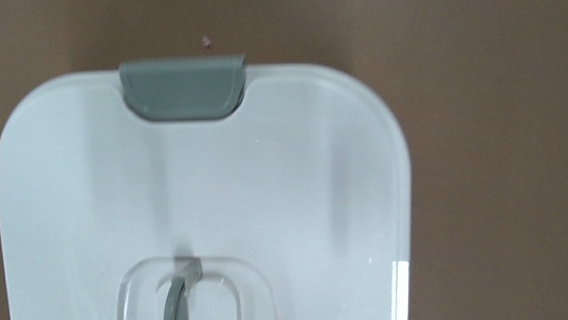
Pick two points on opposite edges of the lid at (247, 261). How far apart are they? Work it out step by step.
Real size ≈ 23.1 cm
Opposite edges: (4, 261), (407, 261)
Size in pixels = 407 - 4 = 403 px
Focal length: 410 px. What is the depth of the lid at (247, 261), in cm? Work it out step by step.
Distance from the camera = focal length × real size / size in pixels = 410 × 23.1 / 403 = 23.5 cm
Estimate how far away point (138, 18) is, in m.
0.355
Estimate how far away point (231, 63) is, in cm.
19.9
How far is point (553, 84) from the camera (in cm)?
33.6
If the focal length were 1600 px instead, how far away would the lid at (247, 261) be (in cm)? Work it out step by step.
Distance from the camera = focal length × real size / size in pixels = 1600 × 23.1 / 403 = 91.7 cm
